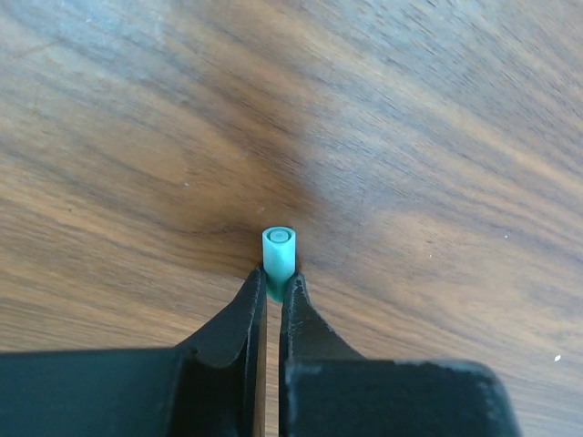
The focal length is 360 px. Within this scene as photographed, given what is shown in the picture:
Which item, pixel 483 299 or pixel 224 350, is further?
pixel 483 299

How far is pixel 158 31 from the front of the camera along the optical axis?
9.3 cm

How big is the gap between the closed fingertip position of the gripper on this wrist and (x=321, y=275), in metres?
0.02

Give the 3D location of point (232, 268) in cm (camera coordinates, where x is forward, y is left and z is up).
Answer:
(14.6, 2.6, -1.9)

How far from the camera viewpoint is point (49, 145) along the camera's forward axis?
109 mm

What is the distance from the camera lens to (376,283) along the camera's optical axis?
0.16 meters

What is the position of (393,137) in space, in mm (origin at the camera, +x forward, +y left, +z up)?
(117, -32, 28)

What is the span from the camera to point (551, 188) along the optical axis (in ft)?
0.44

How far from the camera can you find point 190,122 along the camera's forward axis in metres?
0.11

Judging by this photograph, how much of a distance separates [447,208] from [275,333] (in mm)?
88

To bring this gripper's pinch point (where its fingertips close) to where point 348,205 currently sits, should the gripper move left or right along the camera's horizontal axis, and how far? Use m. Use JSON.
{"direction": "right", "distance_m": 0.027}

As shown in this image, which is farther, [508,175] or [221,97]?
[508,175]

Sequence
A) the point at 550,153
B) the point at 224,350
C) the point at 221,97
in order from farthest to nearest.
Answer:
the point at 550,153
the point at 221,97
the point at 224,350

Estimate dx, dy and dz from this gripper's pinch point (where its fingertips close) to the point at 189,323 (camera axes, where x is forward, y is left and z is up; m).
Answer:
(0.016, 0.042, -0.023)

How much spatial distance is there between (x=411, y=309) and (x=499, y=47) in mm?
117

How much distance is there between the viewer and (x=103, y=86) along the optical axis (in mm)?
100

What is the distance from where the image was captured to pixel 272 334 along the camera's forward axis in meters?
0.08

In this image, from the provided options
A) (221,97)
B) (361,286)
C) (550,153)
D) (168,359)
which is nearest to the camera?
(168,359)

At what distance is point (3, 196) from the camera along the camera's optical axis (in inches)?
4.64

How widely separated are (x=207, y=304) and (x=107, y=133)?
3.27 inches

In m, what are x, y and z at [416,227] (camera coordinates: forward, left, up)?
(0.141, -0.048, -0.002)

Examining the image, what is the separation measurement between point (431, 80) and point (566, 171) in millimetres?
69

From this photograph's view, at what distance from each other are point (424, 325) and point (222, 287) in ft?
0.34

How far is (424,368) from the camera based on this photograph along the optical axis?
0.03m

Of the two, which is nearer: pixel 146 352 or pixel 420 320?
pixel 146 352

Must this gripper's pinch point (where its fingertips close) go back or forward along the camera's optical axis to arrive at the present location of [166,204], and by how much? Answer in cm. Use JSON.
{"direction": "back", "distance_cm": 2.3}

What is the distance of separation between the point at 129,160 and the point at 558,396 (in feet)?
1.00
